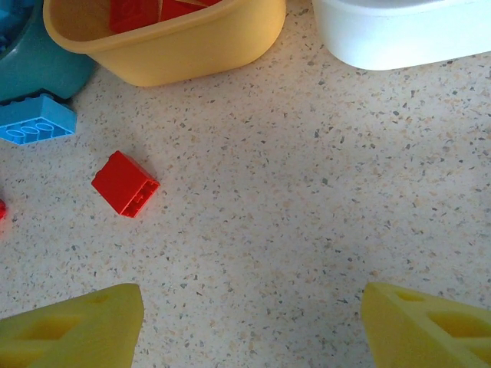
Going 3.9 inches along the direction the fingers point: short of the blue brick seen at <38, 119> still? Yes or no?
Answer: yes
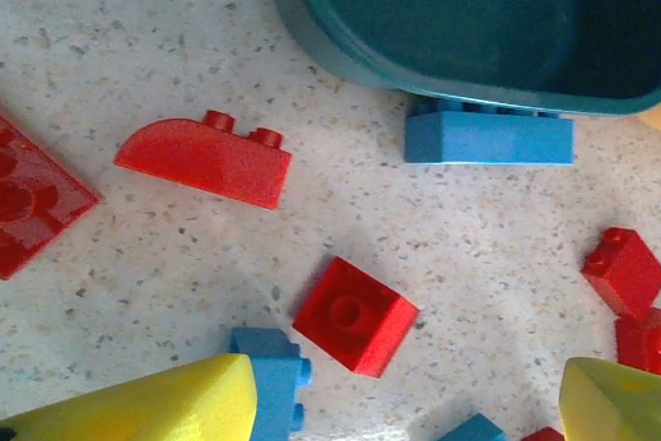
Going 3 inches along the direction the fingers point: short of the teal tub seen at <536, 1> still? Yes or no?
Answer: yes
